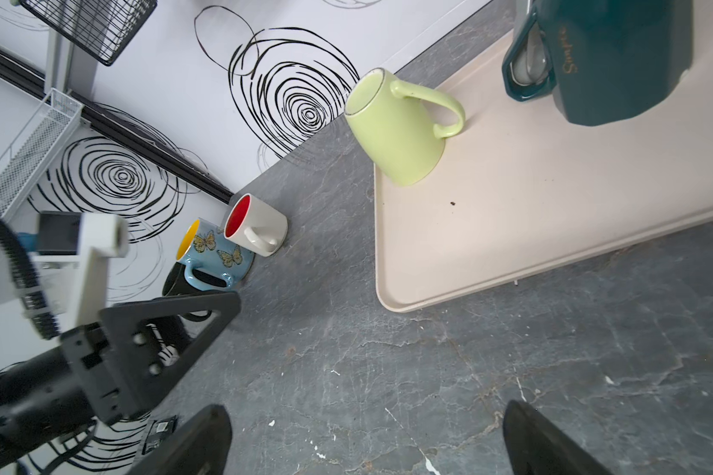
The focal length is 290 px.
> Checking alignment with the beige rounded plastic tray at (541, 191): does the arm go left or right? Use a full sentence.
With respect to the fingers, the beige rounded plastic tray at (541, 191) is located on the right.
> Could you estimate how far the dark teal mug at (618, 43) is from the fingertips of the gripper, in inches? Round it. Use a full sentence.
Right now, the dark teal mug at (618, 43) is 10 in from the gripper tips.
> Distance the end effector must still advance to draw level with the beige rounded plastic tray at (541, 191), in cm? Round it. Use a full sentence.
Depth-wise, along the approach, the beige rounded plastic tray at (541, 191) lies in front of the fingers by 18 cm.
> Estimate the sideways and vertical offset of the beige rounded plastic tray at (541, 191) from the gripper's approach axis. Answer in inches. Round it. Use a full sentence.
To center the beige rounded plastic tray at (541, 191) on the tool axis, the gripper moves 6 in right and 1 in up.
